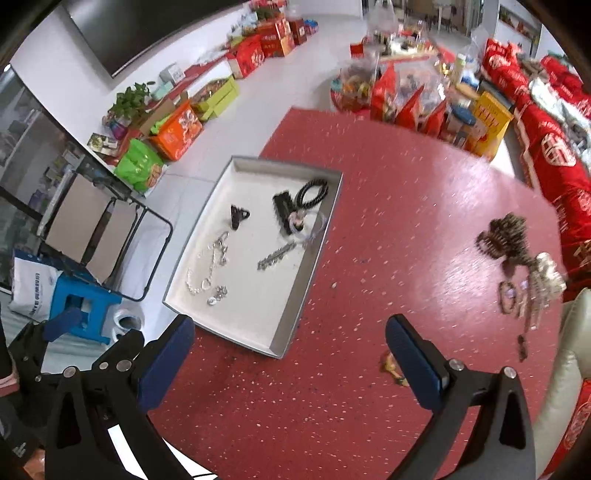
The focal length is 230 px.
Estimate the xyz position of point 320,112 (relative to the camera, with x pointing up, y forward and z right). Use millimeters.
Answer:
(321, 450, 72)

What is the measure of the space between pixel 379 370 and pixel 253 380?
17.8cm

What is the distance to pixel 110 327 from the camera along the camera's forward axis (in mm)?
981

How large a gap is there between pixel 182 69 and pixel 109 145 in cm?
95.9

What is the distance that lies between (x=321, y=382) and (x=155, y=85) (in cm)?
200.9

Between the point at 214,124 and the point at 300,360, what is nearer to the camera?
the point at 300,360

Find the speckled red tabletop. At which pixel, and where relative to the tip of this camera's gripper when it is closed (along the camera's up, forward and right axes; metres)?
[369, 228], offset (0.073, 0.207, 0.124)

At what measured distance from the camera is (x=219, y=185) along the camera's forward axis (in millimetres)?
386

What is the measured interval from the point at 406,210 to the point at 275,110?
135.1 centimetres

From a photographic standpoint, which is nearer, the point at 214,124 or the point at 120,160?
the point at 120,160

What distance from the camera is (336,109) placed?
736 millimetres

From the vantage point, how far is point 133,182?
1.11 meters

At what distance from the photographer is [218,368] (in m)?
0.30

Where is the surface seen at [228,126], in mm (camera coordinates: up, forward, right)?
(855, 1338, -411)

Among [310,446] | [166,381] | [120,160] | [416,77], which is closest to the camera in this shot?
[166,381]

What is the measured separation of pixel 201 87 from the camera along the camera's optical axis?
134.5 cm

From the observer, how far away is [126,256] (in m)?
1.12

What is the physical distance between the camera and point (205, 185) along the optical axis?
3.837 feet
